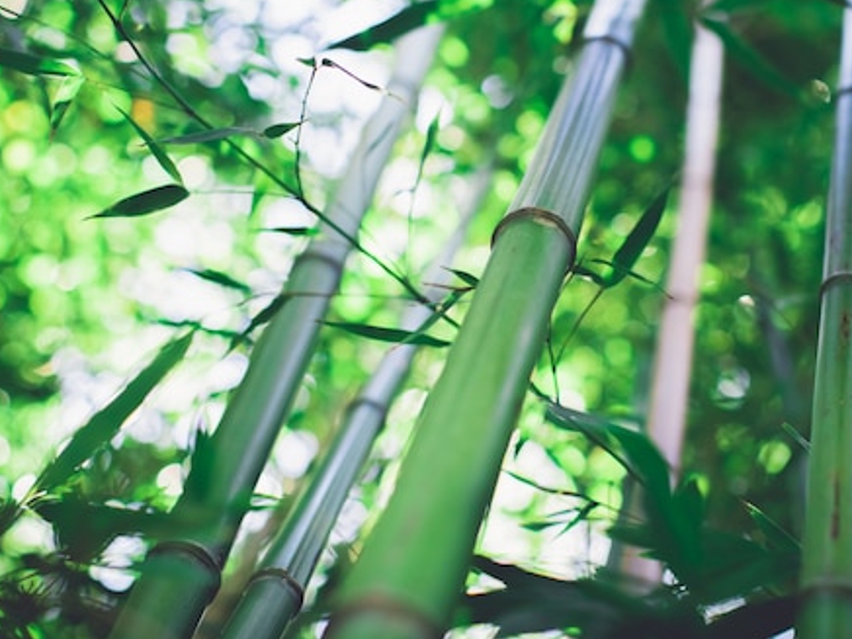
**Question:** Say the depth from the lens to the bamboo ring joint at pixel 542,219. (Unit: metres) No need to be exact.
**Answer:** approx. 0.9 m

